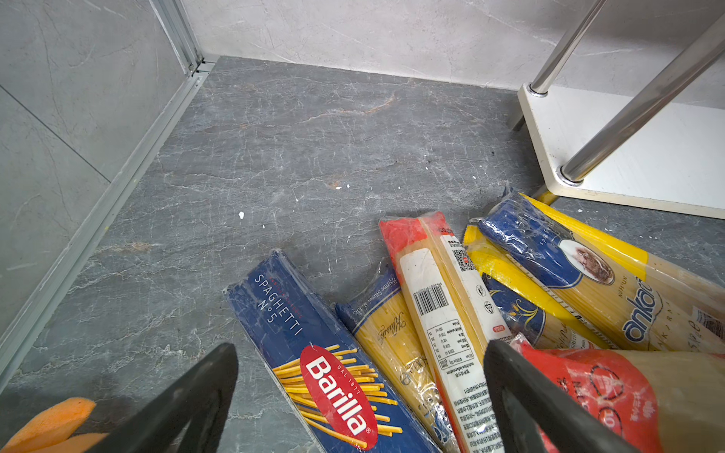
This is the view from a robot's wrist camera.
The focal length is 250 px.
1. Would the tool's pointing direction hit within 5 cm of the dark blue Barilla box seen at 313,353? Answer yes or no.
No
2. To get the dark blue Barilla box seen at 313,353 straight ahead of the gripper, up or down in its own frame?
down
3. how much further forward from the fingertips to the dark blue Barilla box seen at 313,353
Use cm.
8.2
